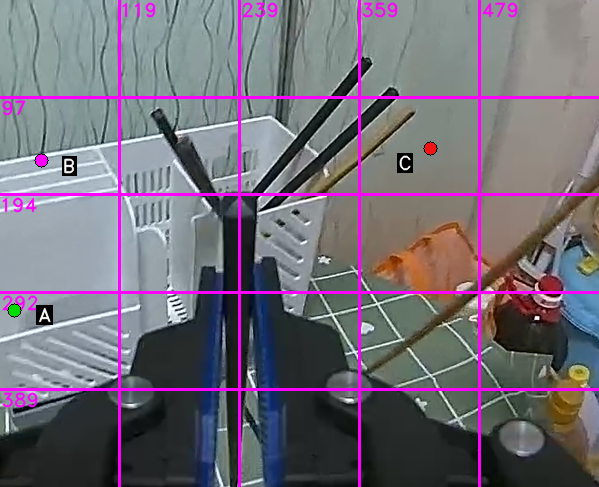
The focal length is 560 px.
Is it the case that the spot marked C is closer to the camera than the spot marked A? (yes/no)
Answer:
No
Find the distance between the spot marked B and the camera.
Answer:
32.2 centimetres
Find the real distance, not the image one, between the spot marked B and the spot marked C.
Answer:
74.6 centimetres
